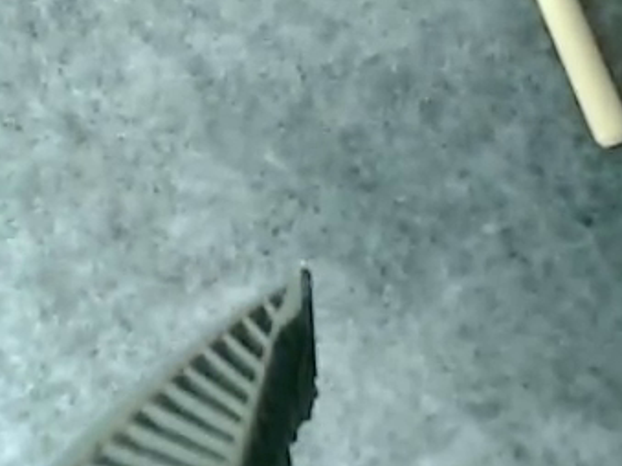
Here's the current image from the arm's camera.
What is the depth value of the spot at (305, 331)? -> ~11.7cm
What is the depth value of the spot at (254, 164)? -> ~13.7cm
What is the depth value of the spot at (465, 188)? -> ~12.8cm
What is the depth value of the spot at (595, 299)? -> ~12.6cm
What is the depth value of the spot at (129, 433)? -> ~9.6cm
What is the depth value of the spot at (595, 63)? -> ~11.7cm
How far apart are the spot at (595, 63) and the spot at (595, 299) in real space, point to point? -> ~3.6cm
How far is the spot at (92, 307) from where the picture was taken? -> ~14.9cm
